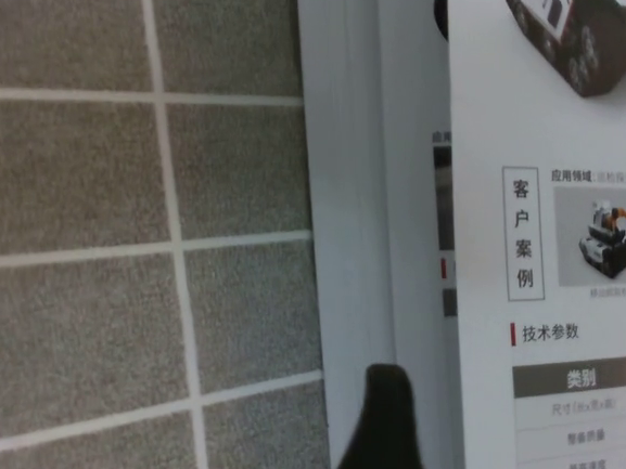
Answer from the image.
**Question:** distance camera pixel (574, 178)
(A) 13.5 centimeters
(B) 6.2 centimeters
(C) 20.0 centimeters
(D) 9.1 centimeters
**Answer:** (C)

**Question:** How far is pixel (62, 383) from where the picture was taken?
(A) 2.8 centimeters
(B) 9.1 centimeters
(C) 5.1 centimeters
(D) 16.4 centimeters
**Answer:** (D)

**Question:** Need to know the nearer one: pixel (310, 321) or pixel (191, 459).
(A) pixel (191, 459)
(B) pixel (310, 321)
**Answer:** (A)

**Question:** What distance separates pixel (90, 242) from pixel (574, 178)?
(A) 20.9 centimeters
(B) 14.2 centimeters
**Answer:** (B)

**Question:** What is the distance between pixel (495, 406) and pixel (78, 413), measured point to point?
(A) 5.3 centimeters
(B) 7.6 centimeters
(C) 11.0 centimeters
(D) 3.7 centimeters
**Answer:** (C)

